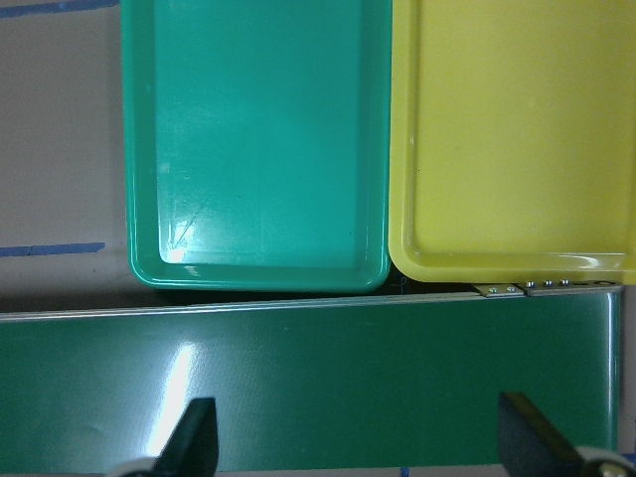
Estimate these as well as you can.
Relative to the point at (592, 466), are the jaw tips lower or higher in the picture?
The jaw tips are higher in the picture.
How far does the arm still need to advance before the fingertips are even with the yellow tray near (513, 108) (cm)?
The yellow tray near (513, 108) is 29.3 cm ahead.
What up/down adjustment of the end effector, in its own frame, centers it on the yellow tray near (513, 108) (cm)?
The gripper should go 14.8 cm up.
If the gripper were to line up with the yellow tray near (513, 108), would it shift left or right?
Should be right.
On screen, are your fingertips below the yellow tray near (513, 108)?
Yes.
